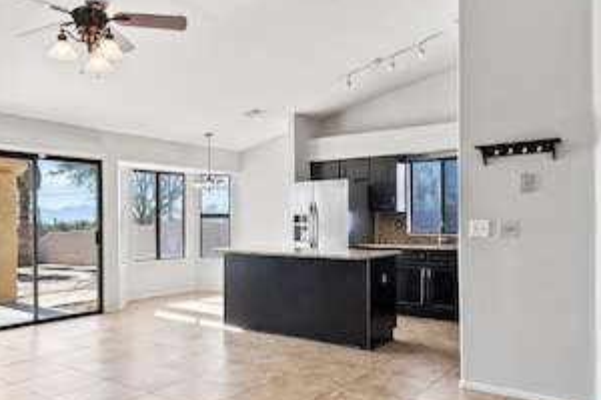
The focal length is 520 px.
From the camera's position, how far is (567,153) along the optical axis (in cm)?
368

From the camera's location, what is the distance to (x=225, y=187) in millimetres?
9427

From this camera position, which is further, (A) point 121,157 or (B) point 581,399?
(A) point 121,157

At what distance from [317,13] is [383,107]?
326 centimetres

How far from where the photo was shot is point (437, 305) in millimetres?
6720

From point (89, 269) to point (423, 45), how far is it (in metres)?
5.68

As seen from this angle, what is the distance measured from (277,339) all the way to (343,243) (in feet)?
7.30

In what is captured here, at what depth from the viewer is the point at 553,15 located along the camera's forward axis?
3757 mm

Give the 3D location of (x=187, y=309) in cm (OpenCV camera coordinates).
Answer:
(-171, 162, 744)

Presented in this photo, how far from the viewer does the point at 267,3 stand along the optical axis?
4.49m

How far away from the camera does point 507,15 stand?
3.93 meters

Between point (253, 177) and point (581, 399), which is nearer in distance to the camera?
point (581, 399)

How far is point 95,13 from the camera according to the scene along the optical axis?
3.11 metres

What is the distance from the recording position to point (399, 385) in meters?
4.05

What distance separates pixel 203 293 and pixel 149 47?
5.30m

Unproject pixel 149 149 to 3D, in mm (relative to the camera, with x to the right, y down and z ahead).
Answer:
(-2385, -787, 7816)

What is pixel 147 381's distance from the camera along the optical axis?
158 inches

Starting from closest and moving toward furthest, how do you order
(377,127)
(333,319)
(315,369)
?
(315,369) → (333,319) → (377,127)

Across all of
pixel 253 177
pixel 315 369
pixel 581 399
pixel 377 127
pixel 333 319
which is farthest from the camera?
pixel 253 177

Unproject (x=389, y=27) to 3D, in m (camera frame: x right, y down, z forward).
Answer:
(0.89, -1.80, 5.55)

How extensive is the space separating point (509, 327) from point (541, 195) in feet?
3.18

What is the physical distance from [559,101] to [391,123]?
13.7ft

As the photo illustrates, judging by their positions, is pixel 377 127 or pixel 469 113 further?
pixel 377 127
